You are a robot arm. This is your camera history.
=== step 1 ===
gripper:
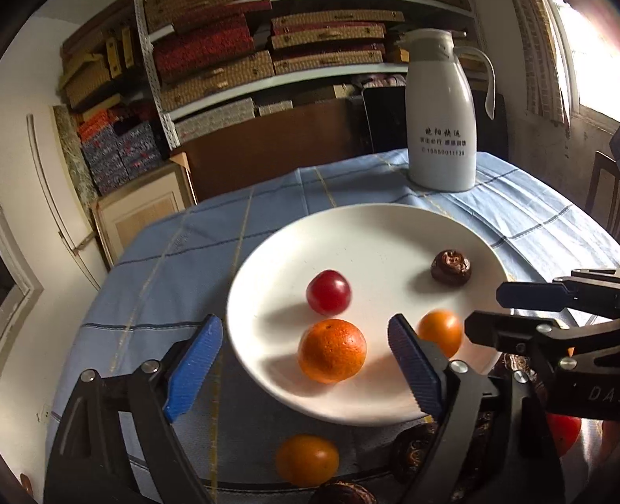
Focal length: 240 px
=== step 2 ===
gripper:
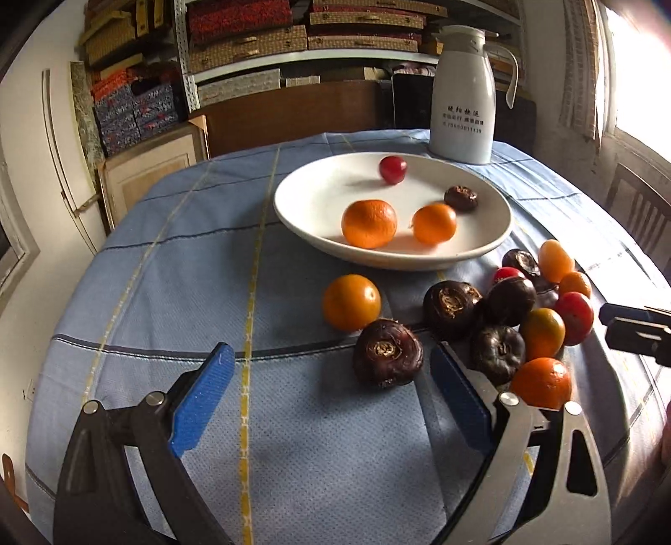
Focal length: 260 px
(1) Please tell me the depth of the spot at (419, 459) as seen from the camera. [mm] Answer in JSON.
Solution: {"answer_mm": 105}
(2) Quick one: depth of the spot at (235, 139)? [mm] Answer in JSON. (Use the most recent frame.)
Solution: {"answer_mm": 1004}
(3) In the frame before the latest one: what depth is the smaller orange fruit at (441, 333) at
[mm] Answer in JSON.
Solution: {"answer_mm": 129}
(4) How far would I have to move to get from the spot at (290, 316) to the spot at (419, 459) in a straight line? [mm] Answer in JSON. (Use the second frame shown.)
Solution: {"answer_mm": 130}
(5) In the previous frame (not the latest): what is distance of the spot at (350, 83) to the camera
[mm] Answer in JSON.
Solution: {"answer_mm": 1018}
